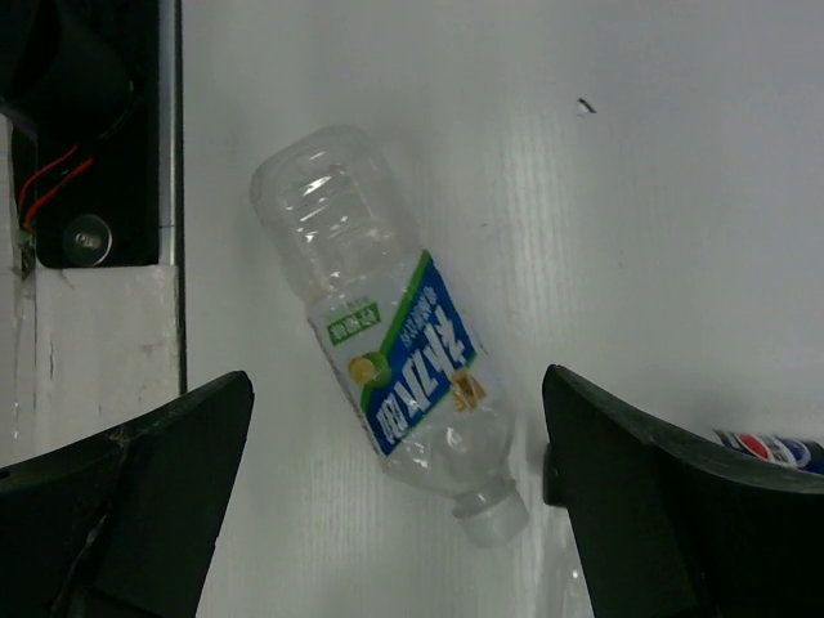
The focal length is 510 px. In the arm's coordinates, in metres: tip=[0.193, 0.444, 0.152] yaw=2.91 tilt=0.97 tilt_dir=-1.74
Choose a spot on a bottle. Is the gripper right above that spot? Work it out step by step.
Bottle: pixel (416, 374)
Where the gripper would land: (415, 373)
Error right in the image ≈ 0.000 m
Error up in the image ≈ 0.000 m
Image right, in the arm's axes = (cos(yaw), sin(yaw)) = (cos(2.91), sin(2.91)) = (-0.973, 0.230)
Image up, in the arm's axes = (-sin(yaw), cos(yaw)) = (-0.230, -0.973)
Move = error right × image right + error up × image up = 0.000 × (-0.973, 0.230) + 0.000 × (-0.230, -0.973) = (0.000, 0.000) m
Target = tip + move = (0.193, 0.444) + (0.000, 0.000) = (0.193, 0.444) m
Distance to move = √(0.000² + 0.000²) = 0.000 m
Lined up (within 0.02 m)? 0.000 < 0.02, so yes
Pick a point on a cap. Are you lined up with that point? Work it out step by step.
Cap: pixel (493, 527)
Where the gripper would land: (415, 373)
Error right in the image ≈ 0.032 m
Error up in the image ≈ -0.069 m
Image right, in the arm's axes = (cos(yaw), sin(yaw)) = (cos(2.91), sin(2.91)) = (-0.973, 0.230)
Image up, in the arm's axes = (-sin(yaw), cos(yaw)) = (-0.230, -0.973)
Move = error right × image right + error up × image up = 0.032 × (-0.973, 0.230) + (-0.069) × (-0.230, -0.973) = (-0.015, 0.074) m
Target = tip + move = (0.193, 0.444) + (-0.015, 0.074) = (0.178, 0.518) m
Distance to move = √((-0.015)² + 0.074²) = 0.076 m
Lined up (within 0.02 m)? 0.076 ≥ 0.02, so no
